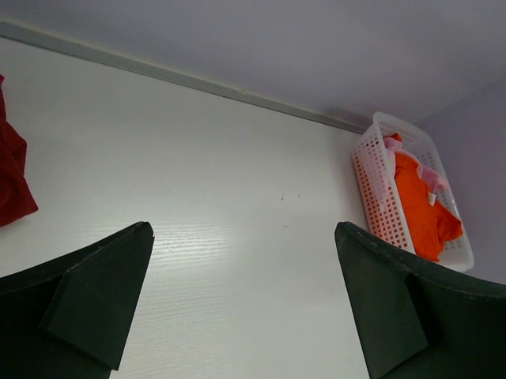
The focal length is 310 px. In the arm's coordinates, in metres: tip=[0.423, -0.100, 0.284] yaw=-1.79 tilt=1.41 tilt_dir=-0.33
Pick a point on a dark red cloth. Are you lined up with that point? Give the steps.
Dark red cloth: pixel (18, 204)
Going straight down, the gripper lands at: (116, 299)
Gap right in the picture ≈ -0.111 m
Gap up in the picture ≈ 0.067 m
Picture right, in the arm's axes = (cos(yaw), sin(yaw)) = (cos(-1.79), sin(-1.79)) = (-0.217, -0.976)
Picture up, in the arm's axes = (-sin(yaw), cos(yaw)) = (0.976, -0.217)
Move = gap right * picture right + gap up * picture up = -0.111 * (-0.217, -0.976) + 0.067 * (0.976, -0.217) = (0.089, 0.094) m
New position = tip + move = (0.423, -0.100) + (0.089, 0.094) = (0.512, -0.006) m
Distance to move = sqrt(0.089^2 + 0.094^2) = 0.129 m
Lined up (within 0.02 m)? 0.129 >= 0.02, so no
